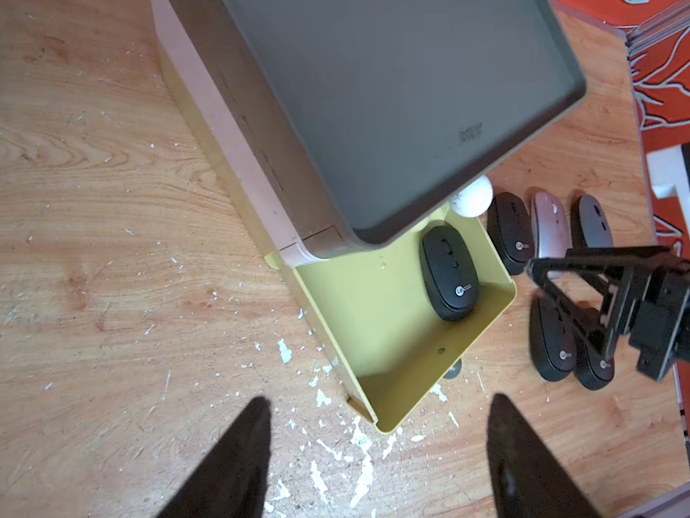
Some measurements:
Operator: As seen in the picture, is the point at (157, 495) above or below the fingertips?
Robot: below
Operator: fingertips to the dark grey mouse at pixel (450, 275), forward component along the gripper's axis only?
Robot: roughly 0.265 metres
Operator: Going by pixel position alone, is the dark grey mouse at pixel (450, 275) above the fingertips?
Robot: yes
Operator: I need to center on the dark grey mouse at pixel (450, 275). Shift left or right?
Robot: right
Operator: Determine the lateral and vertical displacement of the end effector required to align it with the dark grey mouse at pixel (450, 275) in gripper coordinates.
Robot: 0.080 metres to the right, then 0.155 metres down
